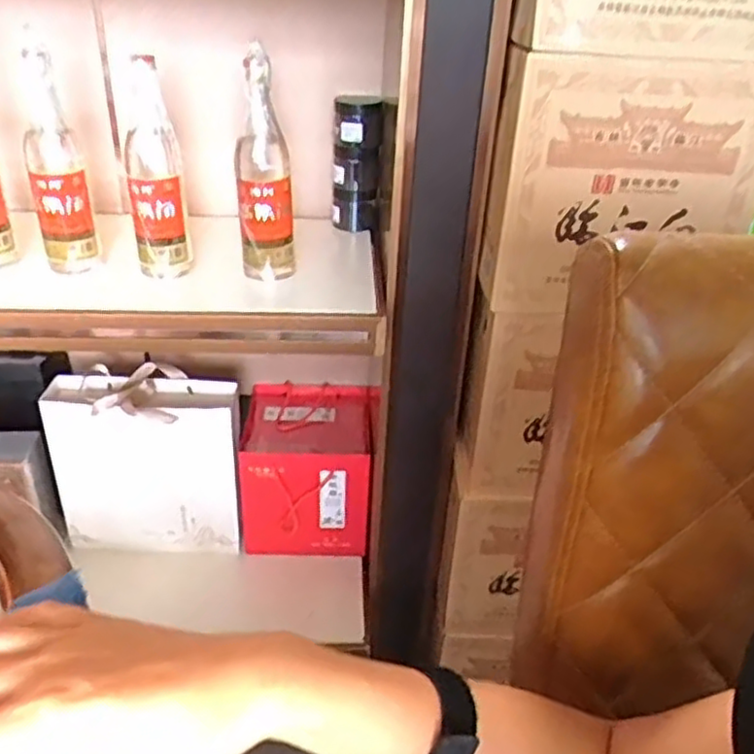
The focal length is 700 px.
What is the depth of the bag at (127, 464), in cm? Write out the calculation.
Endpoints: (43, 432), (239, 432)
Physical size ≈ 32.6 cm
Size in pixels = 239 - 43 = 196 px
Distance = focal length * physical size / size in pixels = 700 * 32.6 / 196 = 116.4 cm
